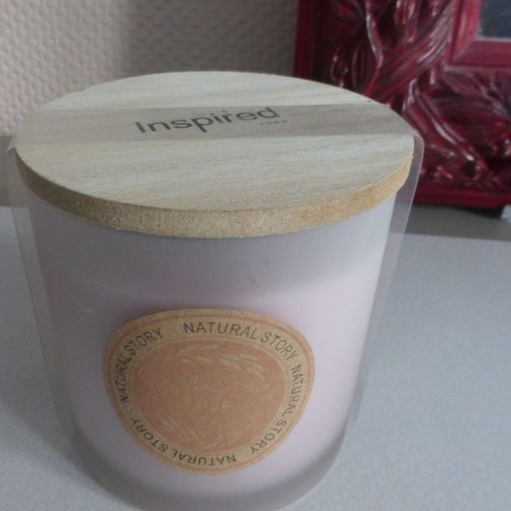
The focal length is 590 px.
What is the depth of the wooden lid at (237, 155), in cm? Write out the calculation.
Edges: (15, 153), (414, 153)
Real size: about 8.7 cm
Size in the image = 414 - 15 = 399 px
Depth = focal length * real size / size in the image = 590 * 8.7 / 399 = 12.9 cm
